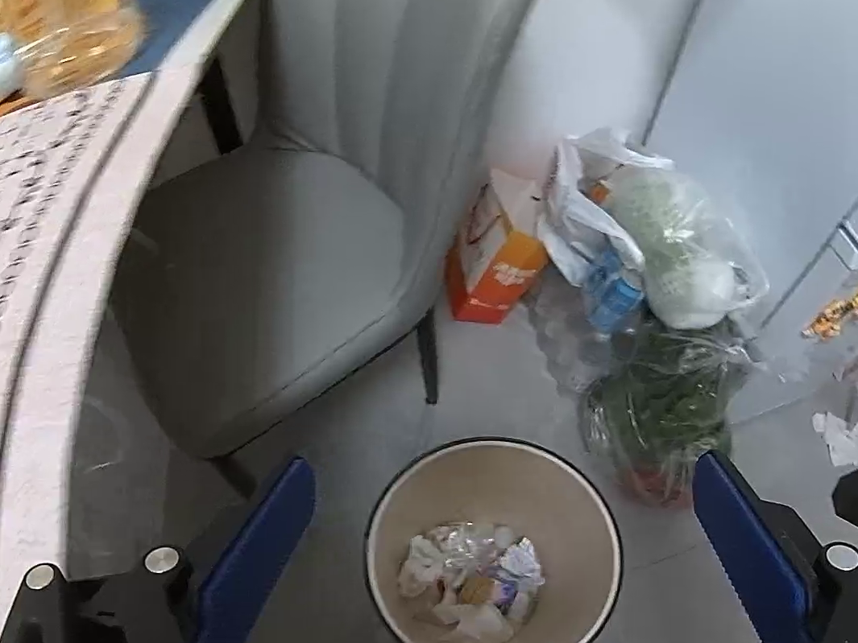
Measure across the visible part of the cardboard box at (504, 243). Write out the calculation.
Actual span ≈ 32.9 cm
Opposite edges: (463, 320), (537, 183)
Span in the image = √((537 - 463)² + (320 - 183)²) = 156 px
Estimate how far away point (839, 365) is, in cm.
106.4
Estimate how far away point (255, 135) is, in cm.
68.8
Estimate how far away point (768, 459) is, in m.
1.01
